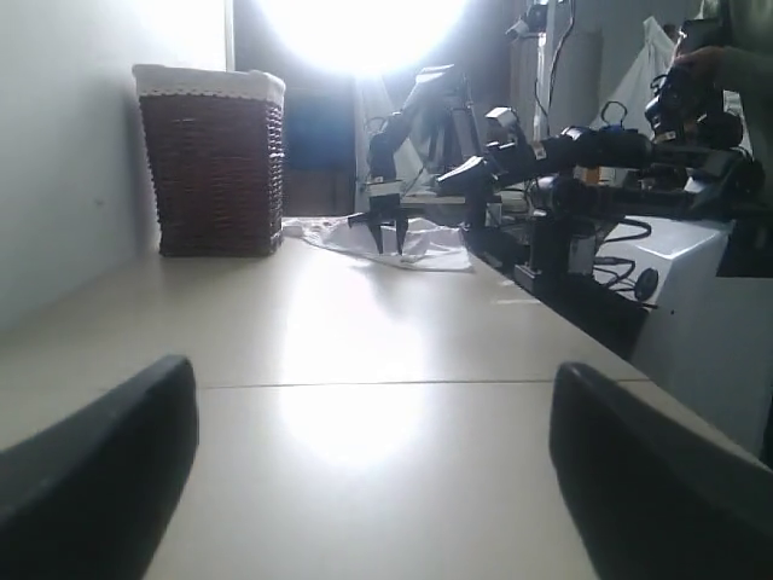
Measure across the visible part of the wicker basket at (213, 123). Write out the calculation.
Real size ≈ 35.4 cm
Edge pixels: (209, 71), (209, 255)
Size in the image = 255 − 71 = 184 px
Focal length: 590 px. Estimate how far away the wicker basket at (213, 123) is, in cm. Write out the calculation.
Depth = focal length × real size ÷ size in the image = 590 × 35.4 ÷ 184 = 113.5 cm
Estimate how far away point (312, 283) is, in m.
1.052
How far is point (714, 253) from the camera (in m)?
1.072
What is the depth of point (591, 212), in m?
0.920
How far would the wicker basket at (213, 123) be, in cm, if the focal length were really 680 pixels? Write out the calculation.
Depth = focal length × real size ÷ size in the image = 680 × 35.4 ÷ 184 = 130.8 cm
